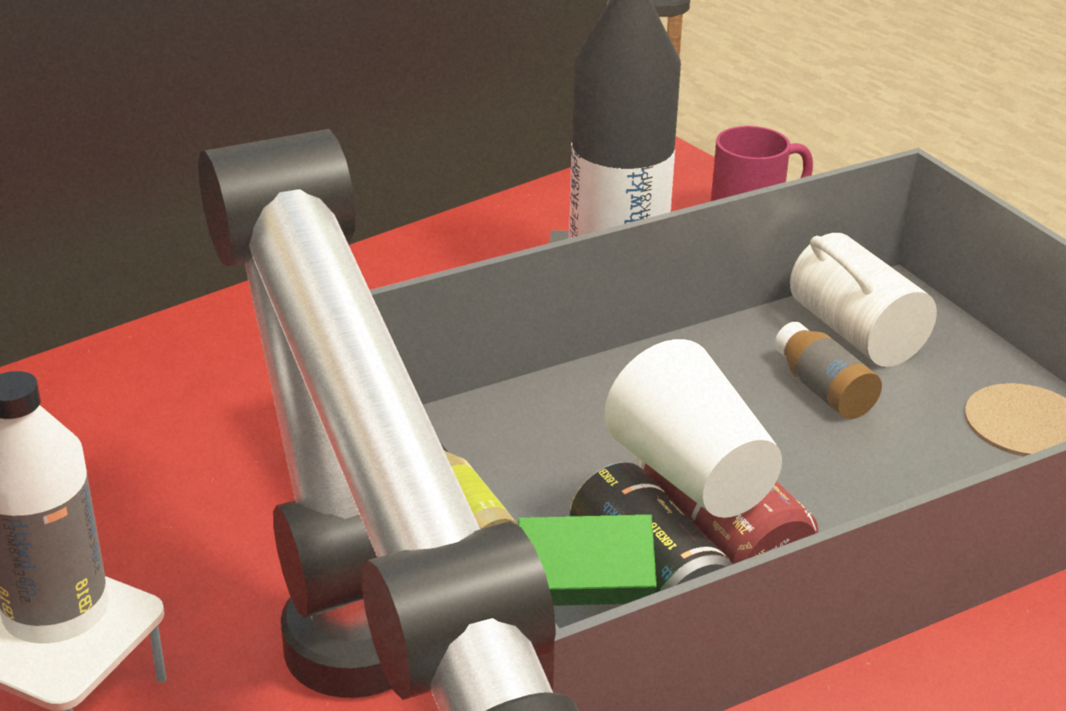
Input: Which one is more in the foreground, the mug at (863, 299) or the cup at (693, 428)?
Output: The cup.
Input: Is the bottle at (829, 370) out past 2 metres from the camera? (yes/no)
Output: No.
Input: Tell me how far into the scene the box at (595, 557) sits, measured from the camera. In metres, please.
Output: 1.04 metres.
